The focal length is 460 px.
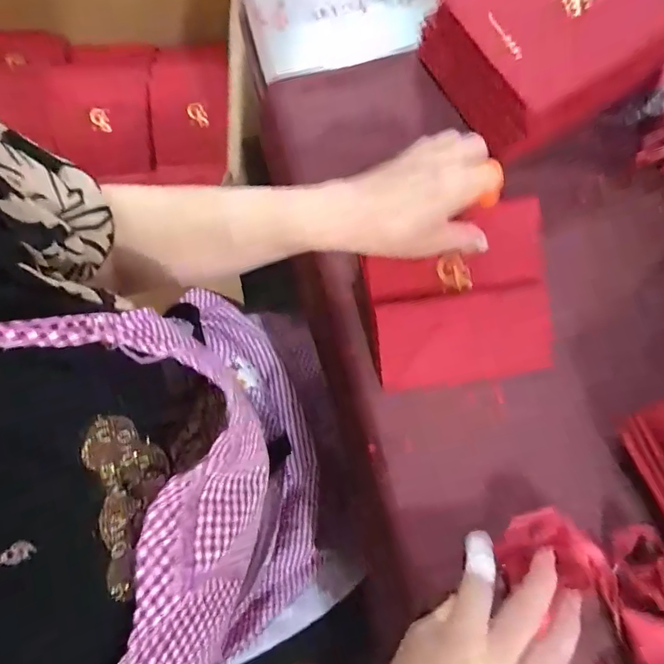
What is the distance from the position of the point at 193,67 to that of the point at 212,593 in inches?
28.43

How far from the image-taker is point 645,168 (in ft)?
1.348

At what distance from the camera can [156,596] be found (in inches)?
8.66

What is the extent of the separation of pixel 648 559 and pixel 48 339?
1.366 ft

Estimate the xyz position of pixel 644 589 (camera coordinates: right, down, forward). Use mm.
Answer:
(225, 185, 328)

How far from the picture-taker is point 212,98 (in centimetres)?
72.0

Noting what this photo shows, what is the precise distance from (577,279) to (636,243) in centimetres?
5.9

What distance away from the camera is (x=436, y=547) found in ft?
1.284

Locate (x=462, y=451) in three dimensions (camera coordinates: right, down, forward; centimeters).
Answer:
(10.5, 9.7, 36.7)

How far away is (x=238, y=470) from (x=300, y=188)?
0.201m

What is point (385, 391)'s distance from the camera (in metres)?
0.375

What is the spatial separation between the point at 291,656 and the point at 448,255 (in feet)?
1.680

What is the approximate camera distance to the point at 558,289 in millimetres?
427

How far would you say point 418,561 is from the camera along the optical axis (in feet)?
1.264

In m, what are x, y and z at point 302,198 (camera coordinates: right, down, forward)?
(-0.021, -0.096, 0.329)

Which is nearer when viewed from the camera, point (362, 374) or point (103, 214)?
point (103, 214)

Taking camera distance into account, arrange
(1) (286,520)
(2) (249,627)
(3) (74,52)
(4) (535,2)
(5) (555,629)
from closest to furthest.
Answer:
1. (5) (555,629)
2. (4) (535,2)
3. (2) (249,627)
4. (1) (286,520)
5. (3) (74,52)

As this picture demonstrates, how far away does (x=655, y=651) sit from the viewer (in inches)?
12.21

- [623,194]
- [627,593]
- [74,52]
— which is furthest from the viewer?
[74,52]

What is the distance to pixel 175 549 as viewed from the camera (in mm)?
239

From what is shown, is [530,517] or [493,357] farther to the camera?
[493,357]

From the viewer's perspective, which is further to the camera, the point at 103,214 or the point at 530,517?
the point at 530,517

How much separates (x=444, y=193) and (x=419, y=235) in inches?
1.26
